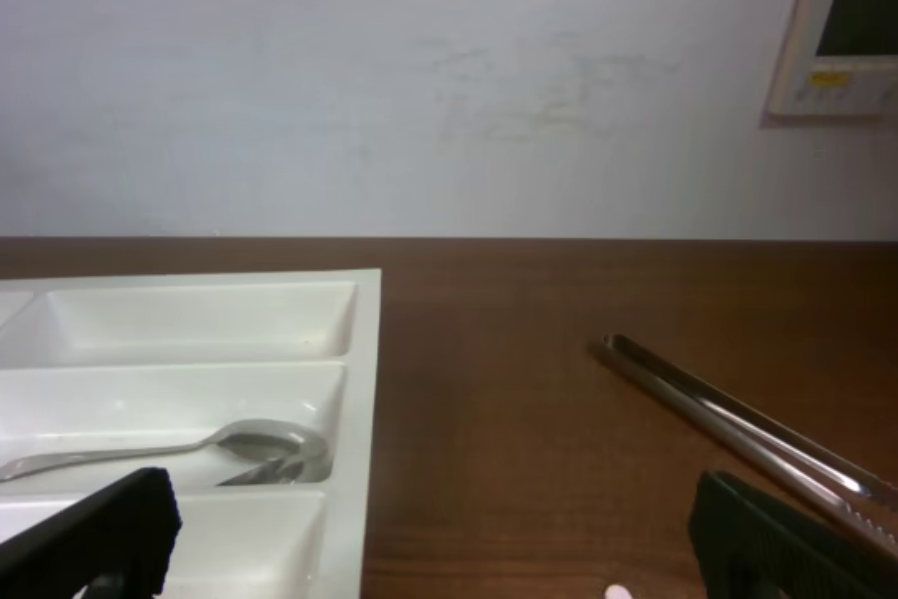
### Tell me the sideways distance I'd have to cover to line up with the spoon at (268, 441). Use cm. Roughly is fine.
left by 10 cm

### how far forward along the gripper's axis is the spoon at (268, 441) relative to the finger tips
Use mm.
about 191 mm

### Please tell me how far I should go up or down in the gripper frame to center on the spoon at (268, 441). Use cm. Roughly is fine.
down by 15 cm

